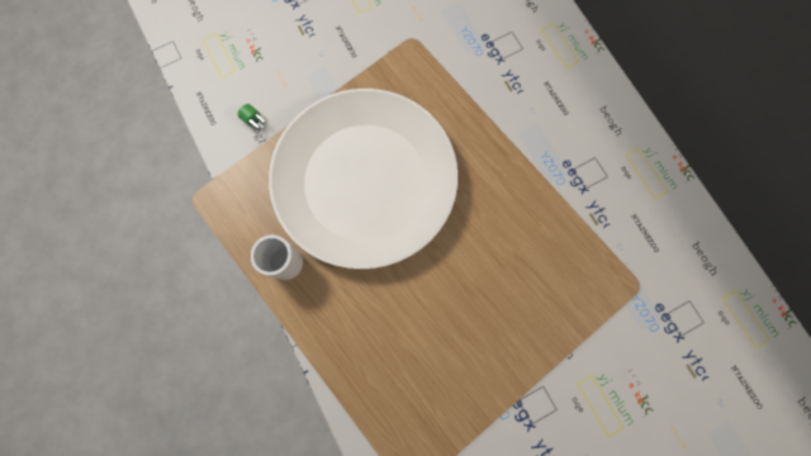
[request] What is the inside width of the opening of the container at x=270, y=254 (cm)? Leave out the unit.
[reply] 5
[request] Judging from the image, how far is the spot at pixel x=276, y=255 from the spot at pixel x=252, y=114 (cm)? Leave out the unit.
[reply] 22
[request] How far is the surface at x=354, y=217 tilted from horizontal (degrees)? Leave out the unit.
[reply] 0
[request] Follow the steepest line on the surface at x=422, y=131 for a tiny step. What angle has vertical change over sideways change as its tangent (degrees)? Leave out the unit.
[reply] 38
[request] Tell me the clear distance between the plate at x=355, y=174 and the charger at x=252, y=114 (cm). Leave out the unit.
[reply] 5
